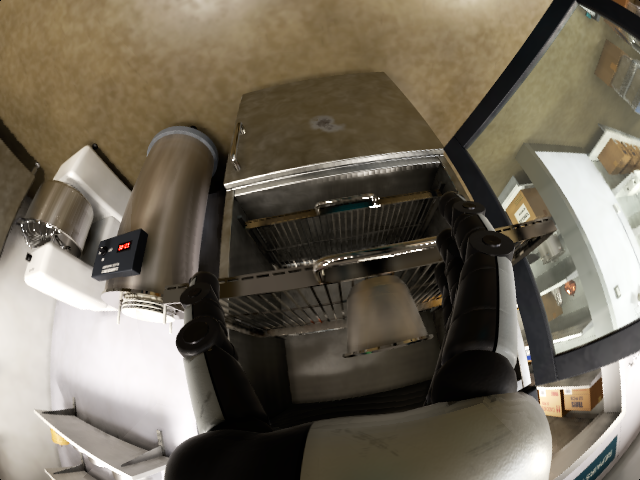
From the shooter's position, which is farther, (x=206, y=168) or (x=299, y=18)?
(x=206, y=168)

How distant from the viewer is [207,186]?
3.275ft

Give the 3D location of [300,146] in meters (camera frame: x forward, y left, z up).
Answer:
(0.609, 0.052, 0.250)

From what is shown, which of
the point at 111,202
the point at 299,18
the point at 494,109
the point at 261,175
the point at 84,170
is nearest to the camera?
the point at 494,109

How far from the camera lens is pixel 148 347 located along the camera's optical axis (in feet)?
2.98

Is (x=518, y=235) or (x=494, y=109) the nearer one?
(x=518, y=235)

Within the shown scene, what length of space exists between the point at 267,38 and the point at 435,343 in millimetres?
1319

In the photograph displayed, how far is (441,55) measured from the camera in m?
0.79

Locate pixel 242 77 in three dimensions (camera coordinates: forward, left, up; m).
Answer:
(0.836, 0.333, 0.699)

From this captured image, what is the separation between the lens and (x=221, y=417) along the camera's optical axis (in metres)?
0.05

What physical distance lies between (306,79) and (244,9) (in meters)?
0.42

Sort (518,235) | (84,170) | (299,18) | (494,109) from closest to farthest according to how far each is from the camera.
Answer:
(518,235), (494,109), (299,18), (84,170)

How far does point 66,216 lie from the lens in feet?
2.15

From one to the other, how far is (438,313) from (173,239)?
93.9 cm

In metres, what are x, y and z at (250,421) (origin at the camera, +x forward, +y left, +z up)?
(0.053, 0.020, -0.052)

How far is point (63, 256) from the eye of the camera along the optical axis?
0.64 m

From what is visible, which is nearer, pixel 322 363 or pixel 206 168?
pixel 322 363

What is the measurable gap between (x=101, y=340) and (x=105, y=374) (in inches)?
8.38

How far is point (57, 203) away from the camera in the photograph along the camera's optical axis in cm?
61.3

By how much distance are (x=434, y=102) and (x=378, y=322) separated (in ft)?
4.14

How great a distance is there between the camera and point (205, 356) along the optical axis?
0.07 m

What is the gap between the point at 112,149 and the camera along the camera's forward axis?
36.89 inches

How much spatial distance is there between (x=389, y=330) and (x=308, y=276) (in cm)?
10.6
